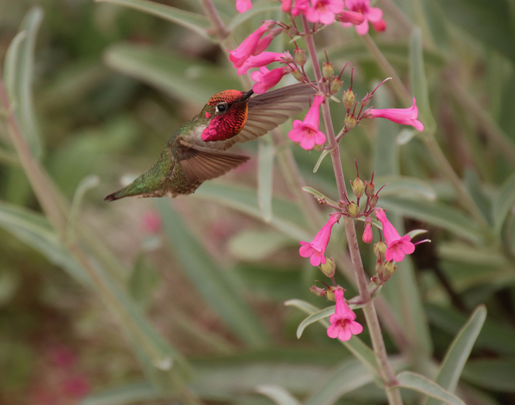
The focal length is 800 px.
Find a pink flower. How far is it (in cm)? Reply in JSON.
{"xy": [399, 115], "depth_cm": 34.8}
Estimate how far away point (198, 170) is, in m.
0.345
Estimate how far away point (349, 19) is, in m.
0.317
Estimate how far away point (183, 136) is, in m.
0.357
